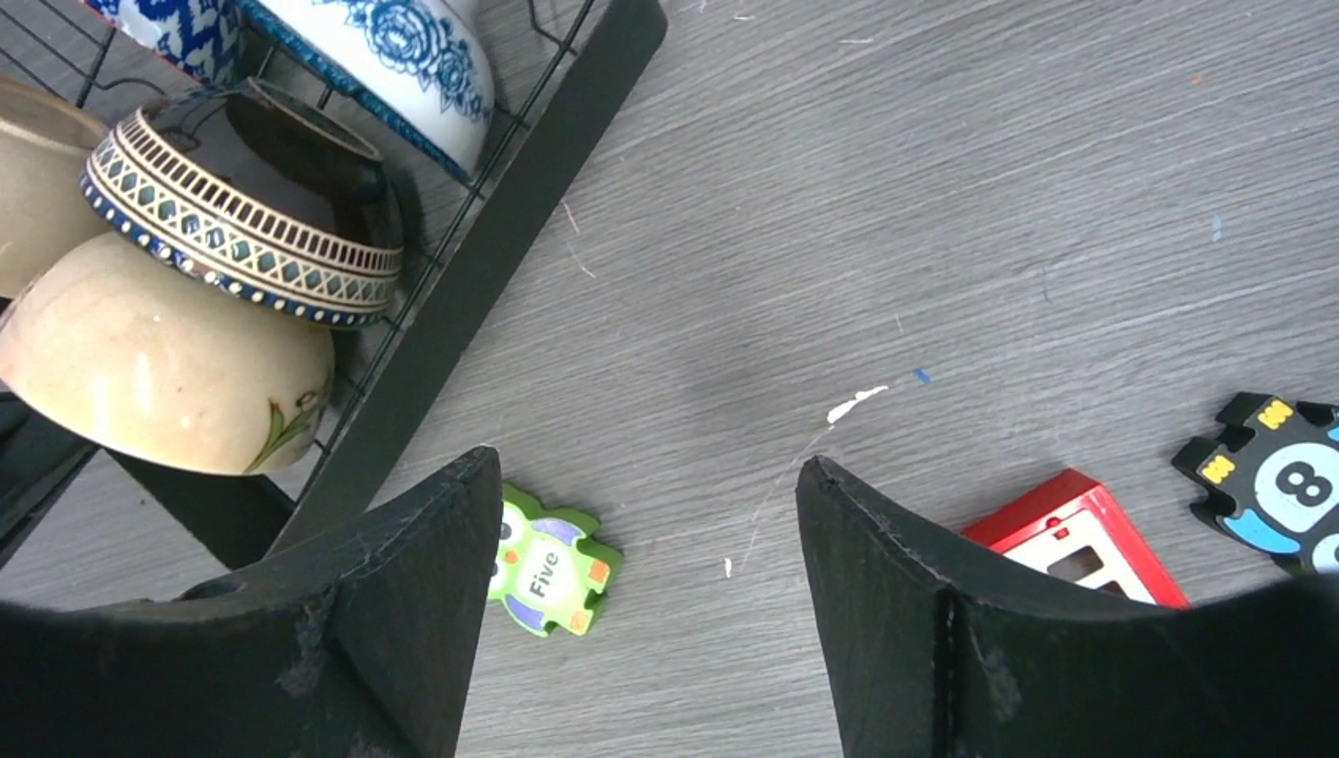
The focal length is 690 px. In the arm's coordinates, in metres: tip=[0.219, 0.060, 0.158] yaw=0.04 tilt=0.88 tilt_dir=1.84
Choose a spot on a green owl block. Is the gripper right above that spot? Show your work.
Green owl block: at (555, 567)
Spot straight below the gripper: (747, 422)
Gap right in the picture ≈ -0.082 m
Gap up in the picture ≈ -0.064 m
Picture right, in the arm's axes = (cos(yaw), sin(yaw)) = (cos(0.04), sin(0.04)) = (0.999, 0.040)
Picture up, in the arm's axes = (-sin(yaw), cos(yaw)) = (-0.040, 0.999)
Move = gap right × picture right + gap up × picture up = -0.082 × (0.999, 0.040) + (-0.064) × (-0.040, 0.999) = (-0.079, -0.067) m
Target = tip + move = (0.219, 0.060) + (-0.079, -0.067) = (0.140, -0.007) m
Distance to move = √((-0.079)² + (-0.067)²) = 0.104 m
Lined up (within 0.02 m)? 0.104 ≥ 0.02, so no
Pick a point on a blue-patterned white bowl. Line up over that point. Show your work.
Blue-patterned white bowl: at (392, 51)
Spot straight below the gripper: (747, 422)
Gap right in the picture ≈ -0.104 m
Gap up in the picture ≈ 0.129 m
Picture right, in the arm's axes = (cos(yaw), sin(yaw)) = (cos(0.04), sin(0.04)) = (0.999, 0.040)
Picture up, in the arm's axes = (-sin(yaw), cos(yaw)) = (-0.040, 0.999)
Move = gap right × picture right + gap up × picture up = -0.104 × (0.999, 0.040) + 0.129 × (-0.040, 0.999) = (-0.109, 0.125) m
Target = tip + move = (0.219, 0.060) + (-0.109, 0.125) = (0.110, 0.185) m
Distance to move = √((-0.109)² + 0.125²) = 0.166 m
Already lined up (within 0.02 m)? 0.166 ≥ 0.02, so no
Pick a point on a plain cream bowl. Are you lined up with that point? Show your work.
Plain cream bowl: at (52, 133)
Spot straight below the gripper: (747, 422)
Gap right in the picture ≈ -0.244 m
Gap up in the picture ≈ 0.113 m
Picture right, in the arm's axes = (cos(yaw), sin(yaw)) = (cos(0.04), sin(0.04)) = (0.999, 0.040)
Picture up, in the arm's axes = (-sin(yaw), cos(yaw)) = (-0.040, 0.999)
Move = gap right × picture right + gap up × picture up = -0.244 × (0.999, 0.040) + 0.113 × (-0.040, 0.999) = (-0.248, 0.103) m
Target = tip + move = (0.219, 0.060) + (-0.248, 0.103) = (-0.029, 0.163) m
Distance to move = √((-0.248)² + 0.103²) = 0.269 m
Lined up (within 0.02 m)? 0.269 ≥ 0.02, so no
